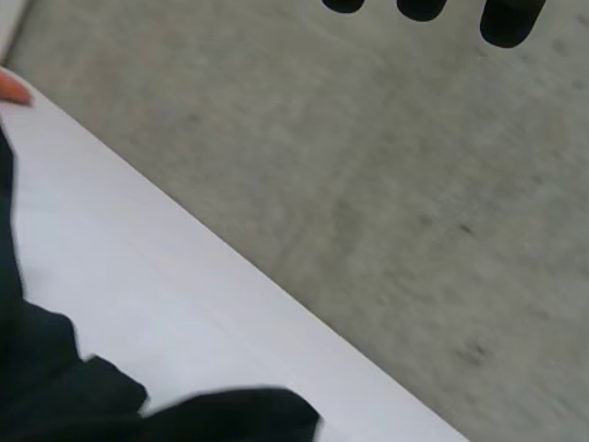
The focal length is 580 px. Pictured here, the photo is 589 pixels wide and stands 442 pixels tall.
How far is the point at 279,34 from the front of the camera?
667 mm

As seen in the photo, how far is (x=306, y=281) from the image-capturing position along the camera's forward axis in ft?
2.14

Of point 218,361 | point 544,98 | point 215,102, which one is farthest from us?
point 215,102

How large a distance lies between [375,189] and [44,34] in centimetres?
57.1

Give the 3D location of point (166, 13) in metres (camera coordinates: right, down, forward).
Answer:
(-0.168, -0.273, 0.738)

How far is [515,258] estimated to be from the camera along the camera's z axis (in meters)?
0.56

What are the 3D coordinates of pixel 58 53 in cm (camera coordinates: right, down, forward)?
(-35.1, -25.1, 82.1)

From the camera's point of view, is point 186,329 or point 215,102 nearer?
point 186,329

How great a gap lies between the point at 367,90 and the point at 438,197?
0.14m

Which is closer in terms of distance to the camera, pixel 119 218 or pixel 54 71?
pixel 119 218

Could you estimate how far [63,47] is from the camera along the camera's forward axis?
2.680 ft

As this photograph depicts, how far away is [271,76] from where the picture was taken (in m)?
0.67

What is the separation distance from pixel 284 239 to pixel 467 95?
0.25 metres

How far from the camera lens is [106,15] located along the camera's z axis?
78.2 cm

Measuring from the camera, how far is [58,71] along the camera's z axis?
82.2 centimetres

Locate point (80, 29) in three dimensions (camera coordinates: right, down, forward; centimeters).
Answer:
(-31.0, -27.8, 80.2)

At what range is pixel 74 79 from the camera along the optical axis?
2.648 feet

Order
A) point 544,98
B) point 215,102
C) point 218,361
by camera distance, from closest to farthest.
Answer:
point 218,361 < point 544,98 < point 215,102

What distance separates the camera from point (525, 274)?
55.9cm

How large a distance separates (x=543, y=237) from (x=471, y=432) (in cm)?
20.1

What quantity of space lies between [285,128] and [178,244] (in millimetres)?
183

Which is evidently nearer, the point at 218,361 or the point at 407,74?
the point at 218,361

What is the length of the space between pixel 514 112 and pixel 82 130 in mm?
536
